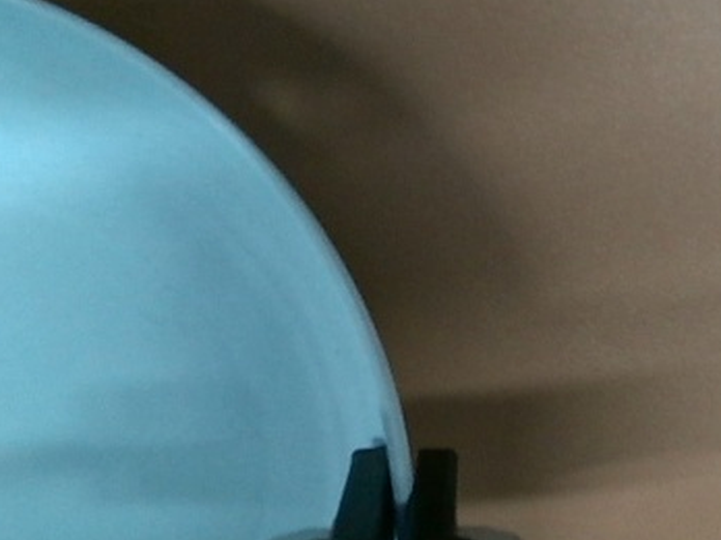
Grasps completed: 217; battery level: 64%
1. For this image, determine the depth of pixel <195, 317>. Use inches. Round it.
7 in.
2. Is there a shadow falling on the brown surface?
Yes, there are shadows on the brown surface.
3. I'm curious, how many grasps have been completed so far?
So far, 217 grasps have been completed.
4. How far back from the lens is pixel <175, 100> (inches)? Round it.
6 in.
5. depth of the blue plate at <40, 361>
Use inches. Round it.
7 in.
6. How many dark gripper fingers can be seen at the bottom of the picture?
Two fingers.
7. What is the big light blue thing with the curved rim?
It looks like a round plate or shallow bowl.
